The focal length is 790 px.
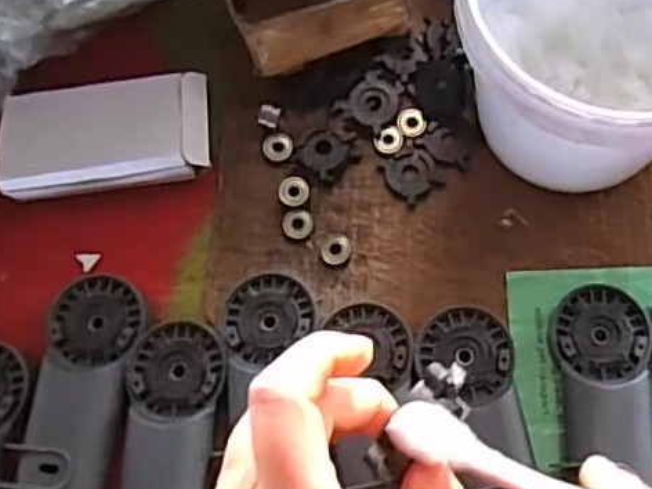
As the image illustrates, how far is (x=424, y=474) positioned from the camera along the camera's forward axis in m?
0.281

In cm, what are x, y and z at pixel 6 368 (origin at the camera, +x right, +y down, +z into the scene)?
(-20.9, 8.0, 56.4)

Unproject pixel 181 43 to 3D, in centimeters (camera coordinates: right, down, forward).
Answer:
(-11.1, -16.0, 63.0)

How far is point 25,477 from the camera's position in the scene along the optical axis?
0.530m

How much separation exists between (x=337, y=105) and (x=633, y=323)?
262 millimetres

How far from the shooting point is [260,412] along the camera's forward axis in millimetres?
248

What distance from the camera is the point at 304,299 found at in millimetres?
548

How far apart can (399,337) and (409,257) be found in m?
0.064

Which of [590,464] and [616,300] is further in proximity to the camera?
[616,300]

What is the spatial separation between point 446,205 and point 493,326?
0.098 metres

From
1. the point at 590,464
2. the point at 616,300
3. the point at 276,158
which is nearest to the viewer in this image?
the point at 590,464

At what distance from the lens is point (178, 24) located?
62.8 cm

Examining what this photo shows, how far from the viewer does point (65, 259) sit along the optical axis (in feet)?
1.986

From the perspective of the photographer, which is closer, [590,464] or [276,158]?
[590,464]

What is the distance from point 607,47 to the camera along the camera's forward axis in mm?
541

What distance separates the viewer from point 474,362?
52.3 centimetres

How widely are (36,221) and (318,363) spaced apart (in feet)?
1.378

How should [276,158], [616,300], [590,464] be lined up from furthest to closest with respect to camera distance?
[276,158] → [616,300] → [590,464]

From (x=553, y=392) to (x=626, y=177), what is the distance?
160mm

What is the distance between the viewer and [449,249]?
1.848ft

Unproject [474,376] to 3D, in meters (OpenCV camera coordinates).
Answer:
(0.099, 0.085, 0.519)

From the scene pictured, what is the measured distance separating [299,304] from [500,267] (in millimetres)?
143
